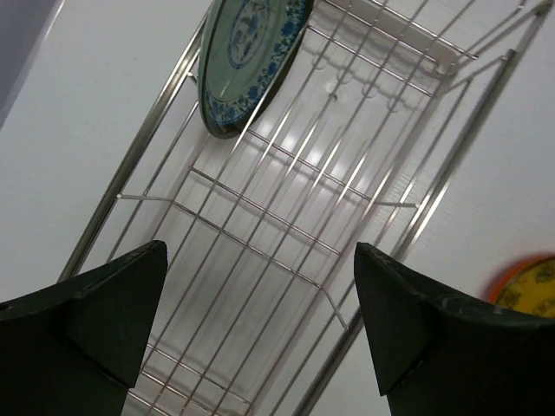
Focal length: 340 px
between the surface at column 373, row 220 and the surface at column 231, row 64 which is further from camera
surface at column 373, row 220
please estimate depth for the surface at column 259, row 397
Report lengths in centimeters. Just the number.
35.3
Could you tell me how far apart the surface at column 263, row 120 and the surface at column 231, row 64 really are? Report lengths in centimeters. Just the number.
9.6
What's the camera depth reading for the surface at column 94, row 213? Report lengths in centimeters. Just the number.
20.6
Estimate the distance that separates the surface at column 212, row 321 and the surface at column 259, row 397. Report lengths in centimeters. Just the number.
9.6
